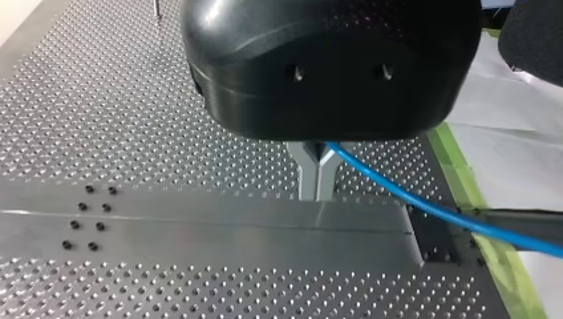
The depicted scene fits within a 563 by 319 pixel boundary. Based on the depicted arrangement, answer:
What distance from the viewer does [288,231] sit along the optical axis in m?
0.54

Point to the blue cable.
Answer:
(432,209)

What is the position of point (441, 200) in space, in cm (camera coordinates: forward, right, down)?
(62.1, 23.9, 4.3)

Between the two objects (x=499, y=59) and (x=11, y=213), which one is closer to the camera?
(x=11, y=213)

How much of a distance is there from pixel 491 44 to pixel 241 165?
81.5cm

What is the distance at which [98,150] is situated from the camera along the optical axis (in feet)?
1.97

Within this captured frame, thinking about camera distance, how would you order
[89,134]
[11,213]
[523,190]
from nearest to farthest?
[11,213] → [89,134] → [523,190]

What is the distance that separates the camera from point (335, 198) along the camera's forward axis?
595mm

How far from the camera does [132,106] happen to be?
0.68 metres

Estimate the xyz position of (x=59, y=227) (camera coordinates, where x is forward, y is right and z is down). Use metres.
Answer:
(0.501, -0.281, 0.069)

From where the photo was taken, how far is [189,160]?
24.02 inches

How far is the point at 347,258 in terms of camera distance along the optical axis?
20.68 inches

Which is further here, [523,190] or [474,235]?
[523,190]

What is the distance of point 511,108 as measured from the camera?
849mm

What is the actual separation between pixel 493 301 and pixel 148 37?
2.537ft

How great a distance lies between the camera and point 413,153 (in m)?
0.69

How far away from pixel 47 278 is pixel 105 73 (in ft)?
1.35

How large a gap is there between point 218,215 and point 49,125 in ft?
1.02
